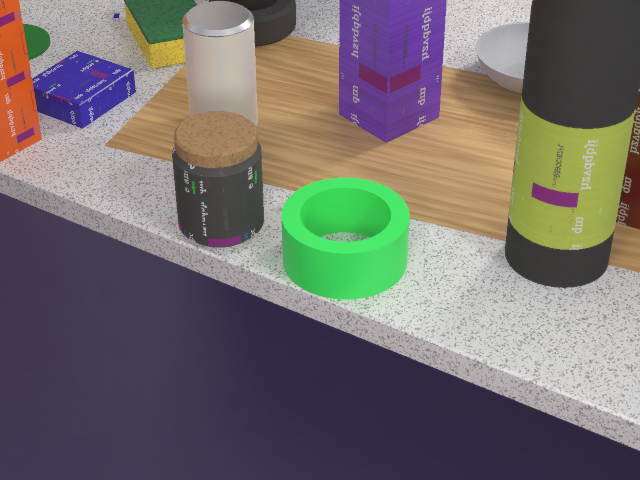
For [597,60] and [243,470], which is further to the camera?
[243,470]

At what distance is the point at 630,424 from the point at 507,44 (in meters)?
0.532

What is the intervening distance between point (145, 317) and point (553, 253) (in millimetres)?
1264

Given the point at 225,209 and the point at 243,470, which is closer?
the point at 225,209

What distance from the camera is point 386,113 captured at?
1190 mm

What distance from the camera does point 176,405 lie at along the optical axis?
6.576 feet

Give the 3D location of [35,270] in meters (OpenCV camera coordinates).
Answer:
(-0.517, 0.055, 2.279)

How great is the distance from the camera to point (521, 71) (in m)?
1.310

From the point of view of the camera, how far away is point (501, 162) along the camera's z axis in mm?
1183

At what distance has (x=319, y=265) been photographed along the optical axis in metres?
1.011

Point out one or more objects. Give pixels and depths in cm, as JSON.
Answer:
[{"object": "jar", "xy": [218, 179], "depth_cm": 103.2}, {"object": "sponge", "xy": [158, 29], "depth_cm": 132.1}]

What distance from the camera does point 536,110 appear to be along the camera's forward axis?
95.5 centimetres

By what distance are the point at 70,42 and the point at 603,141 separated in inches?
26.08

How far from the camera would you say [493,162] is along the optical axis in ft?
3.882

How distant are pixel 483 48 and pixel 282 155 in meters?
0.262

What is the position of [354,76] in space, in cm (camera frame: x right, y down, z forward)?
(3.3, -15.7, 120.6)

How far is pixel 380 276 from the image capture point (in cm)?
102.2
